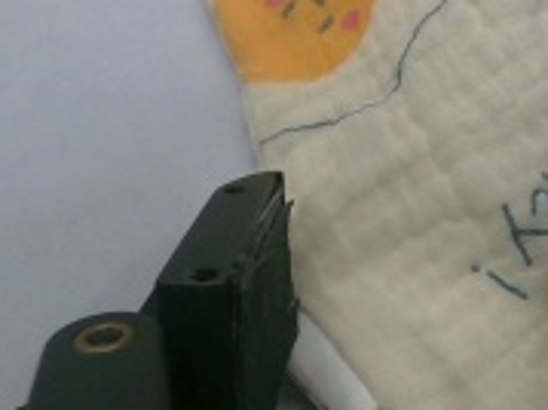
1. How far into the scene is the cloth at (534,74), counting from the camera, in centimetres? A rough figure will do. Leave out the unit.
11
